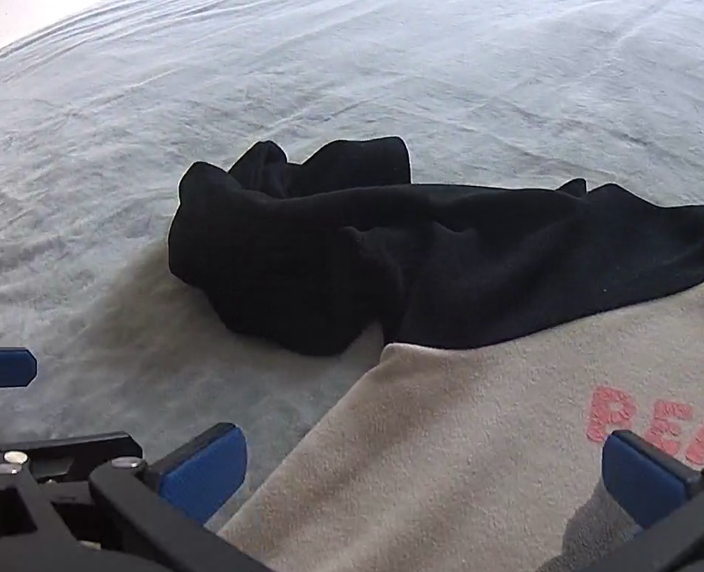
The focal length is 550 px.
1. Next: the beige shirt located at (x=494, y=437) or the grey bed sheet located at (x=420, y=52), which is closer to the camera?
The beige shirt.
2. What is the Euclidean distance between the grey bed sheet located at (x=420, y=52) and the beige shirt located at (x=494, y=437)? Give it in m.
~0.409 m.
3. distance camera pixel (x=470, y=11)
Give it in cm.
~58.1 cm.
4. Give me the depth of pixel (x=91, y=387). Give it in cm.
~24.7 cm.
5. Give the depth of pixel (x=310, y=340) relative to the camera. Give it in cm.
~24.4 cm.
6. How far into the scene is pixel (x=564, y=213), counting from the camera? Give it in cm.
~26.3 cm.
